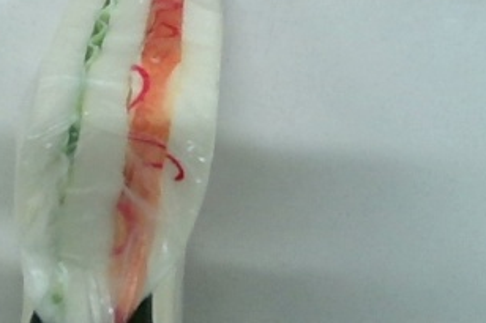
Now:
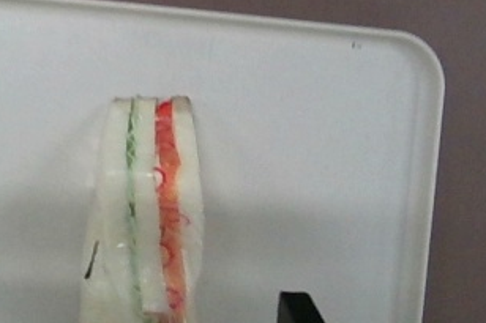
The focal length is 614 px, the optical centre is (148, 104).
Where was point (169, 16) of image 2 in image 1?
out of view
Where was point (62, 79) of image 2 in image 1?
[54, 21]
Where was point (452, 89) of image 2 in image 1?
out of view
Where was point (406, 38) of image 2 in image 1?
out of view
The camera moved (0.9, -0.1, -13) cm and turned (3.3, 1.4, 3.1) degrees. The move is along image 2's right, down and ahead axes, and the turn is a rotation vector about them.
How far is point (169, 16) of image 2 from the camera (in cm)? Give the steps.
Match in image 1: out of view, so can't triangulate
Estimated depth ≈ 36.1 cm
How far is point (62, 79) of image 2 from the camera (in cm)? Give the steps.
Match in image 1: (54, 21)
Lens distortion: small
Corrected for the turn = (54, 21) rotated by (-3.3, -1.4, -3.1) degrees = (36, 62)
Parallax in x = 36 - 62 = -26 px
Pixels from centre = 36 - 148 = -112 px
Depth = (focal length · move right - pixels from centre · move ahead) / parallax = (614 · 0.9 - (-112) · (-13)) / (-26) = (552.6 - 1456) / (-26) = -903.4 / (-26) = 34.7 cm
